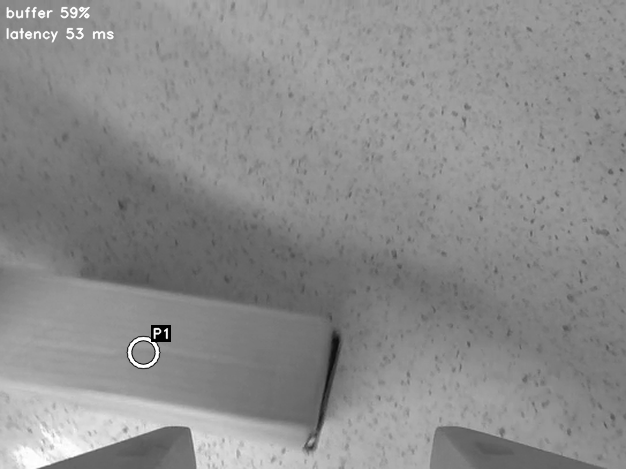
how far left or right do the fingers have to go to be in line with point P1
left by 5.5 centimeters
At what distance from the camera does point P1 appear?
around 14.7 centimeters
